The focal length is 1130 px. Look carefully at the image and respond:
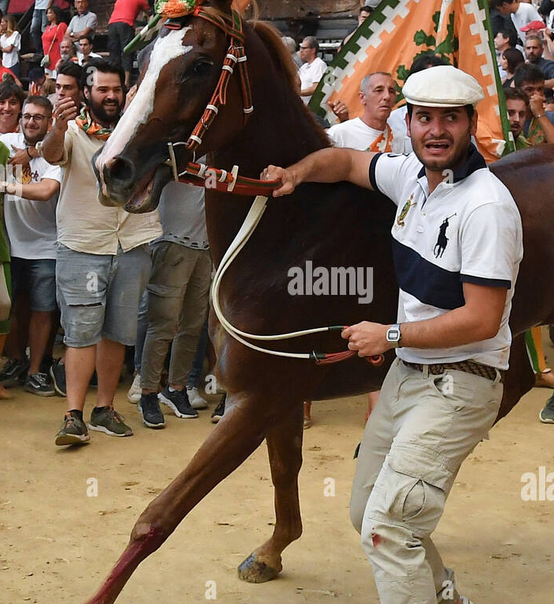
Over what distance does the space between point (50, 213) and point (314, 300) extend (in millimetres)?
4341

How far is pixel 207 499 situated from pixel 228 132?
248 cm

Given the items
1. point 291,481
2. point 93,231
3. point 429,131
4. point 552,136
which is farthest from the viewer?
point 552,136

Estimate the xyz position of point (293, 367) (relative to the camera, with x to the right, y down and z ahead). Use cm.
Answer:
(6, 24, 408)

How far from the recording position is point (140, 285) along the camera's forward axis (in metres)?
7.07

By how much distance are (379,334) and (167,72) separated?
3.80 feet

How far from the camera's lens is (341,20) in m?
20.3

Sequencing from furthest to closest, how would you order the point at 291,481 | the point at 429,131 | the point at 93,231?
the point at 93,231, the point at 291,481, the point at 429,131

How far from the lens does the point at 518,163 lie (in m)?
4.87

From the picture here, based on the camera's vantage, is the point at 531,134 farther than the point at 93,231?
Yes

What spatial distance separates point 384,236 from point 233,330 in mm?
709

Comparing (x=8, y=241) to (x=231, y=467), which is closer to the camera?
(x=231, y=467)

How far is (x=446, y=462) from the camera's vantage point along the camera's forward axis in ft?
11.2

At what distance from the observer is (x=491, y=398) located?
138 inches

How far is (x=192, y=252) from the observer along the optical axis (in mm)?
7439

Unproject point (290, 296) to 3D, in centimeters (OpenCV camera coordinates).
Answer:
(5, -2, 409)

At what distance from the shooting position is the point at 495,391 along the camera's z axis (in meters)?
3.52

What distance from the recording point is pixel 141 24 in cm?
1893

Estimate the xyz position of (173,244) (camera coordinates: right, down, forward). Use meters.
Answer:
(-0.67, -0.37, 7.41)

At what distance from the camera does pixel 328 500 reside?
19.0 ft

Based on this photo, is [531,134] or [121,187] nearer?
[121,187]

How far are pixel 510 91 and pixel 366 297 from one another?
15.6ft

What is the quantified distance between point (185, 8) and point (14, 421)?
420 cm
